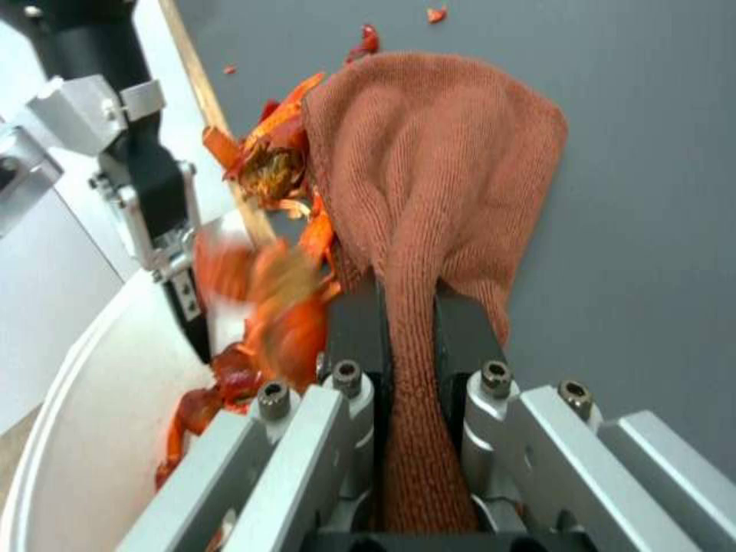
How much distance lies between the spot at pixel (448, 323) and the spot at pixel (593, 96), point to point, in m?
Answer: 0.194m
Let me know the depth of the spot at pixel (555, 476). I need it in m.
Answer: 0.069m
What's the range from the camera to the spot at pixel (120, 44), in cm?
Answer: 19.9cm
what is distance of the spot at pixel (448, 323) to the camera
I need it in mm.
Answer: 107mm
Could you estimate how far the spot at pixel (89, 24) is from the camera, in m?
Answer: 0.188m
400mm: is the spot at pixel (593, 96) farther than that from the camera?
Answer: no
